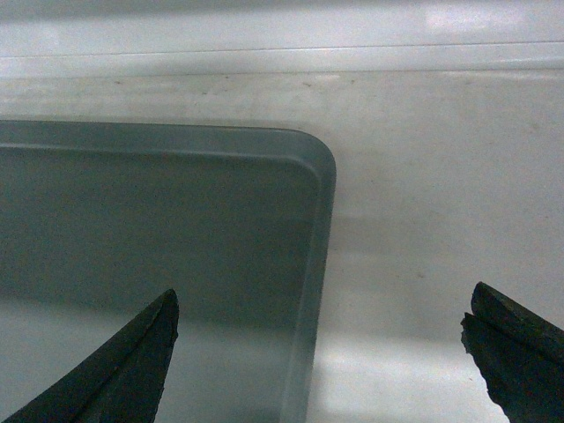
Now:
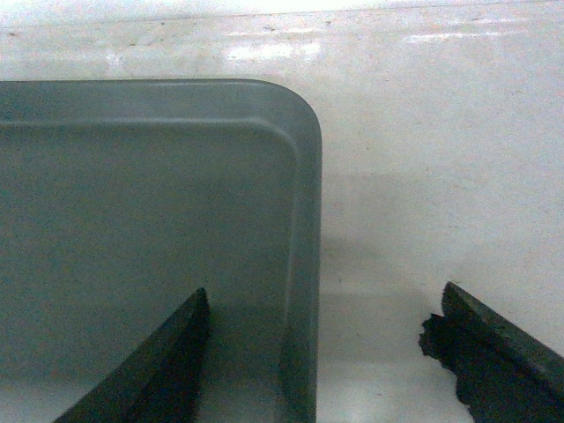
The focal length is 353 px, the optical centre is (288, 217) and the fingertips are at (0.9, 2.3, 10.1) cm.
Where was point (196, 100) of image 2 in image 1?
[250, 141]
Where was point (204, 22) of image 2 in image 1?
[258, 77]
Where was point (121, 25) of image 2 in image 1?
[196, 77]
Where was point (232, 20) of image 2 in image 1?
[278, 76]
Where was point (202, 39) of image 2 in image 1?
[256, 91]
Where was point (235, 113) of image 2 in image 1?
[278, 152]
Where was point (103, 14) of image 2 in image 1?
[184, 69]
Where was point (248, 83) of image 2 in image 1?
[288, 132]
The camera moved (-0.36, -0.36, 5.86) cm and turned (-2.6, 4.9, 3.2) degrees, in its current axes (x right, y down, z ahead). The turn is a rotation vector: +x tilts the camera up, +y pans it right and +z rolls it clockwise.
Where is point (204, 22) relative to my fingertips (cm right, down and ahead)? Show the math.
In image 1: (258, 77)
Lens distortion: small
Corrected for the turn = (258, 77) rotated by (2.6, -4.9, -3.2) degrees = (218, 59)
Parallax in y = 59 − 22 = 37 px
Pixels from centre = 59 − 217 = -158 px
Depth = (focal length × move down − pixels from centre × move ahead) / parallax = (353 × (-0.36) − (-158) × 5.86) / 37 = (-127.08 − (-925.88)) / 37 = 798.8 / 37 = 21.6 cm
Right of the camera = (x − centre x) × depth / focal length = (204 − 288) × 21.6 / 353 = -5.1 cm
Down from the camera = (y − centre y) × depth / focal length = (22 − 217) × 21.6 / 353 = -11.9 cm
Offset = (right, down, depth) − fingertips = (-5.1, -11.9, 21.6) − (0.9, 2.3, 10.1) = (-6.0, -14.2, 11.5) cm
Would the fingertips close on that exact spot? no
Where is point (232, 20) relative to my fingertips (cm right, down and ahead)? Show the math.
In image 1: (278, 76)
Lens distortion: small
Corrected for the turn = (278, 76) rotated by (2.6, -4.9, -3.2) degrees = (239, 58)
Parallax in y = 58 − 20 = 38 px
Pixels from centre = 58 − 217 = -159 px
Depth = (focal length × move down − pixels from centre × move ahead) / parallax = (353 × (-0.36) − (-159) × 5.86) / 38 = (-127.08 − (-931.74)) / 38 = 804.66 / 38 = 21.2 cm
Right of the camera = (x − centre x) × depth / focal length = (232 − 288) × 21.2 / 353 = -3.4 cm
Down from the camera = (y − centre y) × depth / focal length = (20 − 217) × 21.2 / 353 = -11.8 cm
Offset = (right, down, depth) − fingertips = (-3.4, -11.8, 21.2) − (0.9, 2.3, 10.1) = (-4.3, -14.1, 11.1) cm
Would the fingertips close on that exact spot? no
